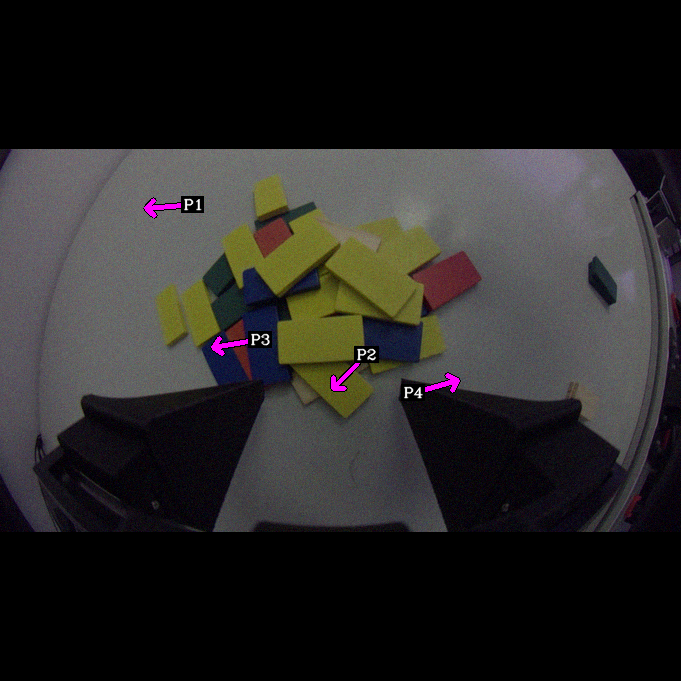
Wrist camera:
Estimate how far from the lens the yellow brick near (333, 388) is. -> I'd say 117 millimetres.
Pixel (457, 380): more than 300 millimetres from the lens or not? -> No.
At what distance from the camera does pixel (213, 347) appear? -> I'd say 135 millimetres.
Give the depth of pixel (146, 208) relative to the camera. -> Around 183 millimetres.
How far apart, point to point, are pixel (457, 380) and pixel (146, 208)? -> 317 millimetres or so.
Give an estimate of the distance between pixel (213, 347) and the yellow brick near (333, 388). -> Roughly 77 millimetres.
